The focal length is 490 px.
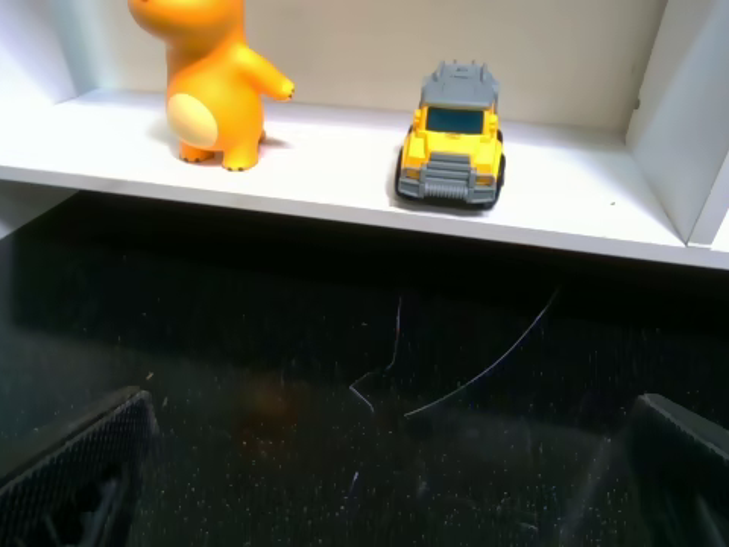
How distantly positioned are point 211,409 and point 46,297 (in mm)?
186

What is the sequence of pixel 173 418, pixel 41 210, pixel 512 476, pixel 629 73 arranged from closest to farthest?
pixel 512 476 → pixel 173 418 → pixel 629 73 → pixel 41 210

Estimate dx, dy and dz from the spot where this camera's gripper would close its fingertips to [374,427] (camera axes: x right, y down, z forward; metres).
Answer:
(0.006, 0.052, 0.183)

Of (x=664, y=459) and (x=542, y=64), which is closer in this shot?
(x=664, y=459)

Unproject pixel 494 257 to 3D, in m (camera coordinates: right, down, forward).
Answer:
(0.111, -0.014, 0.422)

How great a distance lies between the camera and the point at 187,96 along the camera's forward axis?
30.9cm

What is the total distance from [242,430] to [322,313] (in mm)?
111

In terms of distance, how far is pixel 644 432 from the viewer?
0.267 ft

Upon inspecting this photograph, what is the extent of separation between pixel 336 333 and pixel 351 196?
3.84 inches

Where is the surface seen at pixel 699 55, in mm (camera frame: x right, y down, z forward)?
(195, -127, 286)

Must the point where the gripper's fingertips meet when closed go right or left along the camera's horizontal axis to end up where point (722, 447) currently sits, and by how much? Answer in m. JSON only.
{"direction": "right", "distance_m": 0.049}

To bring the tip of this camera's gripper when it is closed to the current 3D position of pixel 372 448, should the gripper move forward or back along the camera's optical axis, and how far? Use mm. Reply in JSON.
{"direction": "forward", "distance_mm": 171}

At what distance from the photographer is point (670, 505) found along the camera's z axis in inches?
2.91

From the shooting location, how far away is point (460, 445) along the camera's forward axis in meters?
0.269

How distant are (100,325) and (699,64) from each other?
16.44 inches

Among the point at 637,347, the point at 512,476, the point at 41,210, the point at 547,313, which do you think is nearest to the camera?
the point at 512,476

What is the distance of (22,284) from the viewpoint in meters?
0.384

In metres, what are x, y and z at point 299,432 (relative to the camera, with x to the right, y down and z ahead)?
(-0.036, 0.089, 0.276)

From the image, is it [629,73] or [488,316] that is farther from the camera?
[629,73]

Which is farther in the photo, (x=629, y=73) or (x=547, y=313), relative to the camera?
(x=629, y=73)

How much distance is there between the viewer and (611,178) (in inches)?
13.43

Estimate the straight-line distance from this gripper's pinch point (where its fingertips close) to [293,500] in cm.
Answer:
16.8

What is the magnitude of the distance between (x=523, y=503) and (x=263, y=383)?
0.161 meters

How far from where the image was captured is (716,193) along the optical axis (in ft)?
0.830

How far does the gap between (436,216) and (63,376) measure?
0.253 metres

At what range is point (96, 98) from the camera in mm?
483

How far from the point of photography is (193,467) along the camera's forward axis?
10.08 inches
